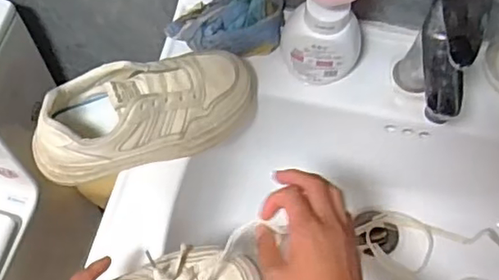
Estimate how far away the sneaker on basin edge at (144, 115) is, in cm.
60.4
